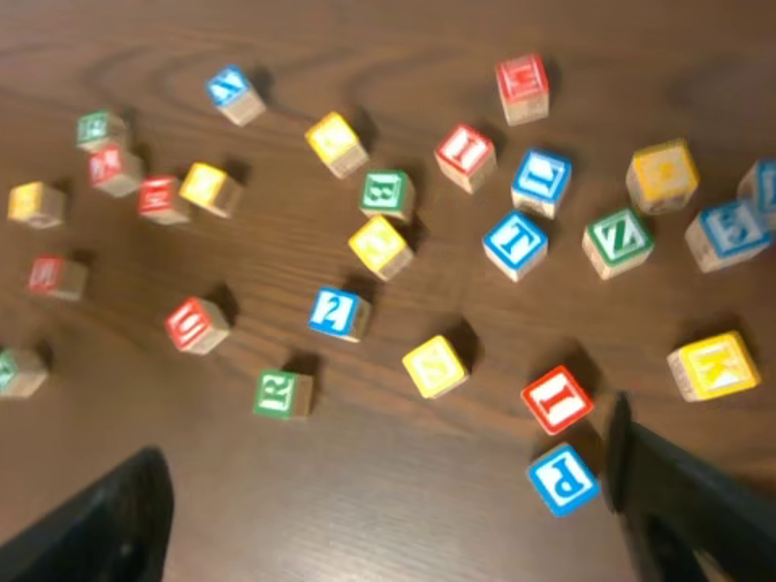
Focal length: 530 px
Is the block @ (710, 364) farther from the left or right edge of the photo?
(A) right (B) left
(B) left
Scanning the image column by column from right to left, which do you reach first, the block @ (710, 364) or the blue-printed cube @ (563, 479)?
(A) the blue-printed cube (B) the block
(B) the block
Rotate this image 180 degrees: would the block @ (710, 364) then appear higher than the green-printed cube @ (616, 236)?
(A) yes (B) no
(A) yes
